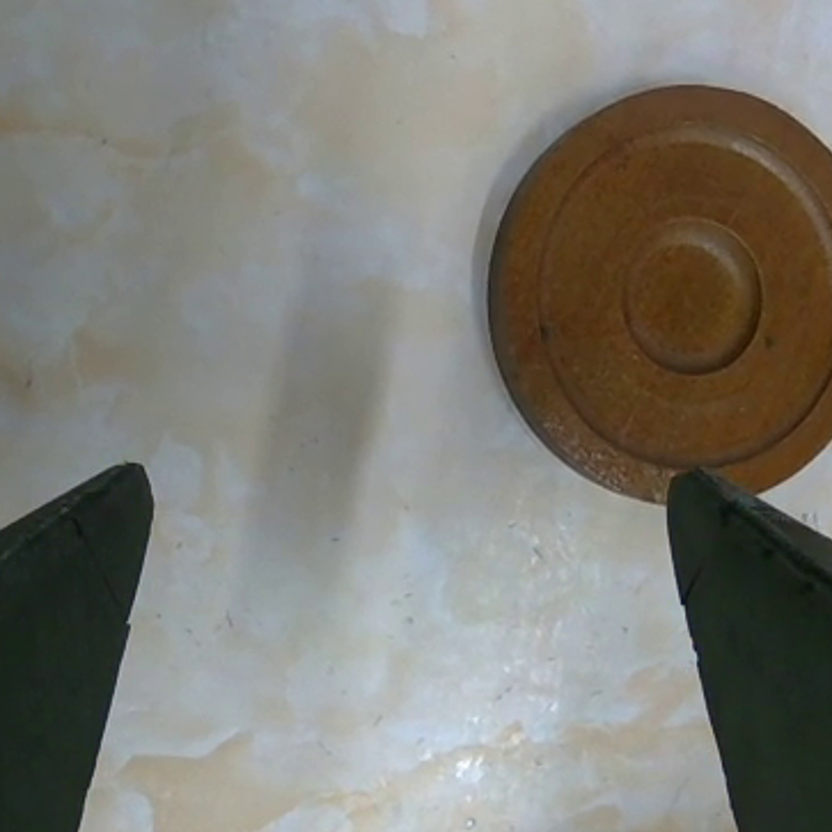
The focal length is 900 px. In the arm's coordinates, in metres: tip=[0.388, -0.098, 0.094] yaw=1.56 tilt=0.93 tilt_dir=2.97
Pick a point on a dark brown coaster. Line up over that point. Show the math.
Dark brown coaster: at (684, 273)
Where the gripper would land: (349, 468)
Error right in the picture ≈ 0.087 m
Error up in the picture ≈ 0.049 m
Picture right, in the arm's axes = (cos(yaw), sin(yaw)) = (cos(1.56), sin(1.56)) = (0.011, 1.000)
Picture up, in the arm's axes = (-sin(yaw), cos(yaw)) = (-1.000, 0.011)
Move = error right × picture right + error up × picture up = 0.087 × (0.011, 1.000) + 0.049 × (-1.000, 0.011) = (-0.048, 0.088) m
New position = tip + move = (0.388, -0.098) + (-0.048, 0.088) = (0.340, -0.010) m
Distance to move = √((-0.048)² + 0.088²) = 0.100 m
Already lined up (within 0.02 m)? 0.100 ≥ 0.02, so no
